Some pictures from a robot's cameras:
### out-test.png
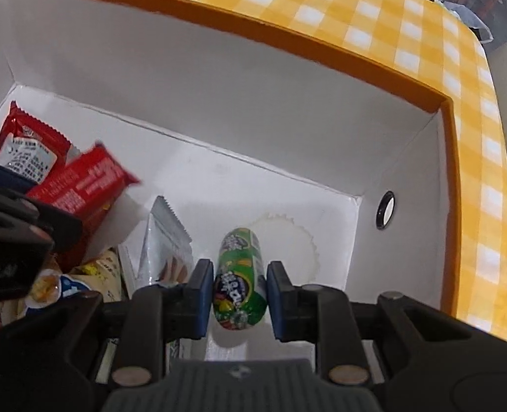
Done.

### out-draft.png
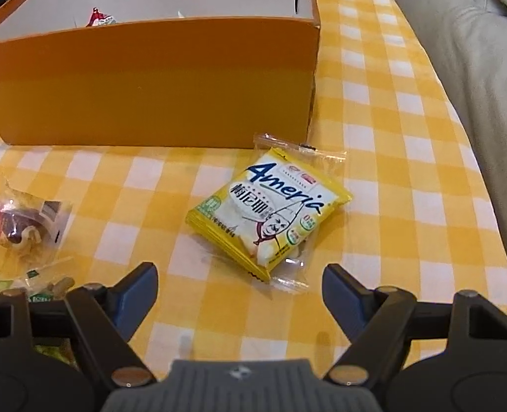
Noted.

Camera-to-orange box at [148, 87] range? Roughly 244 millimetres.
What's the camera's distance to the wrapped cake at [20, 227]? Maybe 219 millimetres.
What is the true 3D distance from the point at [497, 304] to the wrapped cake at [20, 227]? I get 335 millimetres.
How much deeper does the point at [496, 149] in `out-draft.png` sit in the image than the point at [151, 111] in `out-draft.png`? 148 millimetres behind.
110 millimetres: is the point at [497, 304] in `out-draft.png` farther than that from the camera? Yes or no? yes
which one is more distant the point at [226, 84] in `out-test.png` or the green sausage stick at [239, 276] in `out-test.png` That would be the point at [226, 84] in `out-test.png`.
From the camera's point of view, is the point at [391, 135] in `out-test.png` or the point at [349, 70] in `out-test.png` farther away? It would be the point at [391, 135] in `out-test.png`.
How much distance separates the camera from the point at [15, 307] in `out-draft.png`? Approximately 73 millimetres.
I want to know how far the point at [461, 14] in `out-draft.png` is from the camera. The camera is 529 millimetres from the point at [461, 14] in `out-draft.png`.
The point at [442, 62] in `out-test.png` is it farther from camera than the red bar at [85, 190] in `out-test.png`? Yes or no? yes
